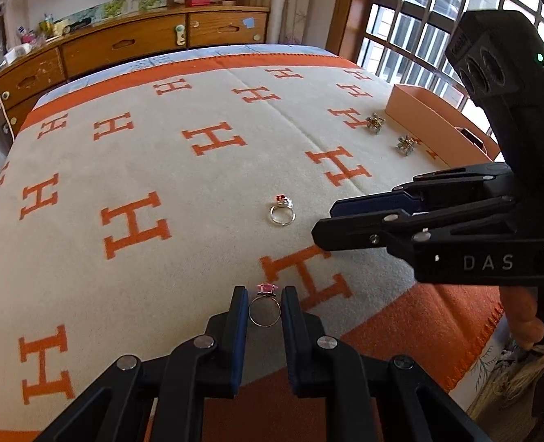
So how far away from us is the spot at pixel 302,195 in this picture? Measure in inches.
approx. 7.3 inches

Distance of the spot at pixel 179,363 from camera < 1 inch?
no

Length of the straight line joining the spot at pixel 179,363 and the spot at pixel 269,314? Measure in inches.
approx. 2.8 inches

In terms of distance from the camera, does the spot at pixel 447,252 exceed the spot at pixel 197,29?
no

